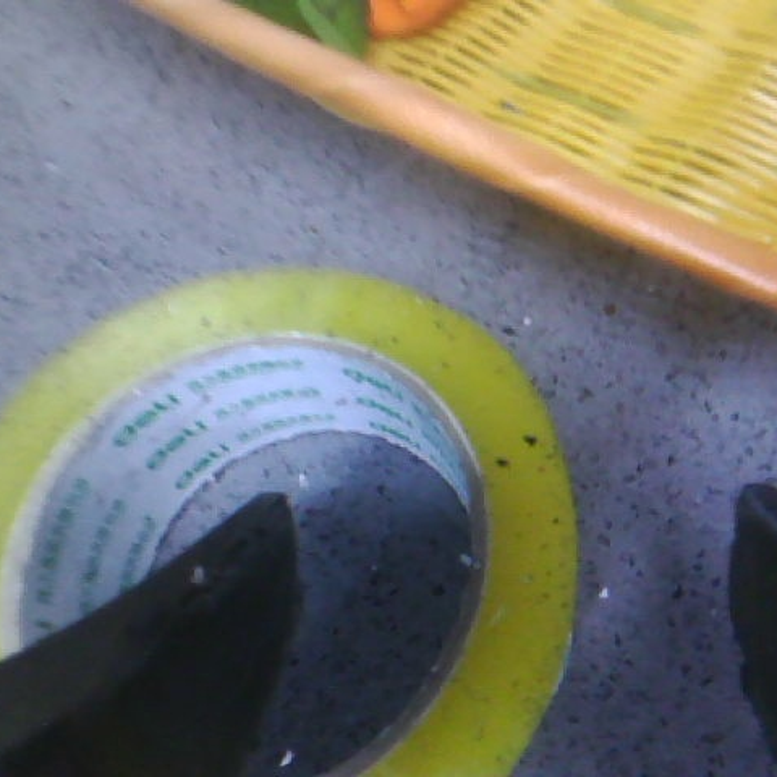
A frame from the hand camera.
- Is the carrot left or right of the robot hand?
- Left
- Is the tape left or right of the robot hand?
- Left
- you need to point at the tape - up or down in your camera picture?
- Up
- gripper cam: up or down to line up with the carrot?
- Up
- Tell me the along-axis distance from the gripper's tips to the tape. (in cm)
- 5.0 cm
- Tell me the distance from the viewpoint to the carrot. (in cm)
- 23.0 cm
